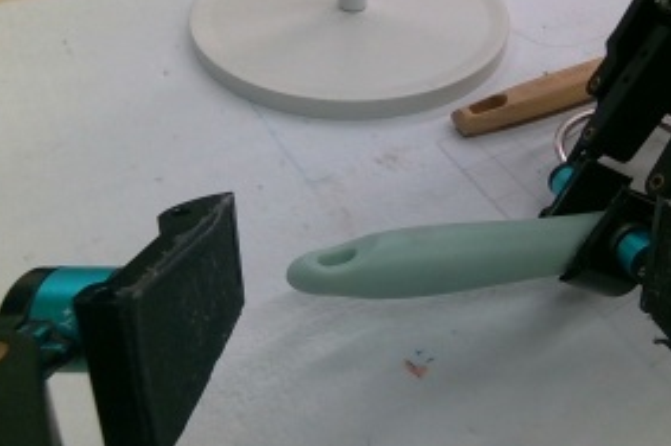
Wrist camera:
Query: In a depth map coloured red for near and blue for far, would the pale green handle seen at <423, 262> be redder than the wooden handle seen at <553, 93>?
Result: yes
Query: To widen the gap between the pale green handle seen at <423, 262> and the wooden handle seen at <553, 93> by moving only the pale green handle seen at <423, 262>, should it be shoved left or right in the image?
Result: left
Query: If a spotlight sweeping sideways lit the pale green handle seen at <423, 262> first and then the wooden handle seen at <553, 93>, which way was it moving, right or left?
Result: right
